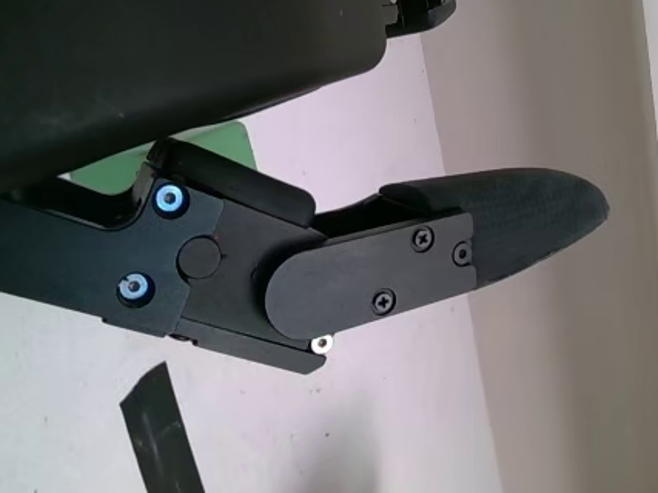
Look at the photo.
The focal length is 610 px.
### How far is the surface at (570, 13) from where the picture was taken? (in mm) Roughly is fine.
It's 589 millimetres away.

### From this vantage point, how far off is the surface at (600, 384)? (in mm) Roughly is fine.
It's 741 millimetres away.

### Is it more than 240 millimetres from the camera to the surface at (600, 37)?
yes

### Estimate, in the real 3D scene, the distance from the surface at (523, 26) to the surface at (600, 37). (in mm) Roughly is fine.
Straight line: 77 millimetres.

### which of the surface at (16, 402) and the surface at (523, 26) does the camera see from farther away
The surface at (523, 26).

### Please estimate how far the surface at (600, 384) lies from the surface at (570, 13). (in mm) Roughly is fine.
About 439 millimetres apart.

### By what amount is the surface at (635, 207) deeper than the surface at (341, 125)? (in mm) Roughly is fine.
Estimated 202 millimetres.

